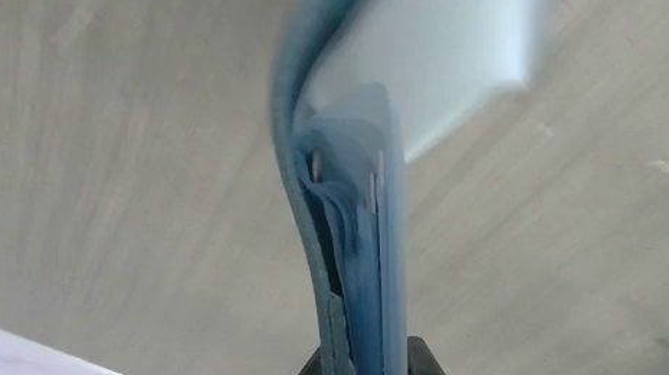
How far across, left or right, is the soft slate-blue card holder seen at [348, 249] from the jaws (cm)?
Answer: left by 0.2
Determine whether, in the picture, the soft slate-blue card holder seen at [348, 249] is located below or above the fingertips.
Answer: above
